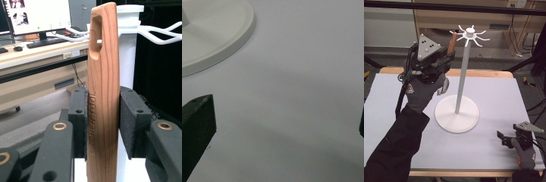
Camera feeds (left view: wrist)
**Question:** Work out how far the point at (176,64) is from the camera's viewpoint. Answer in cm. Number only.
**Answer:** 115.8

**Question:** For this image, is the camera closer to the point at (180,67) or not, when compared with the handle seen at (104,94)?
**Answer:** no

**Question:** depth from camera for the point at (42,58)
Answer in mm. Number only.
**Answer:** 1316

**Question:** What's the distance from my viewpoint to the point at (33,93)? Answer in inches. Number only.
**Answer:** 56.0

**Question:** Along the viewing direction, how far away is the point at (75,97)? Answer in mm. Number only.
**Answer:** 91

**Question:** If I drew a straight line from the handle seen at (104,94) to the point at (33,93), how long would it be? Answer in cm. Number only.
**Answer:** 142.9

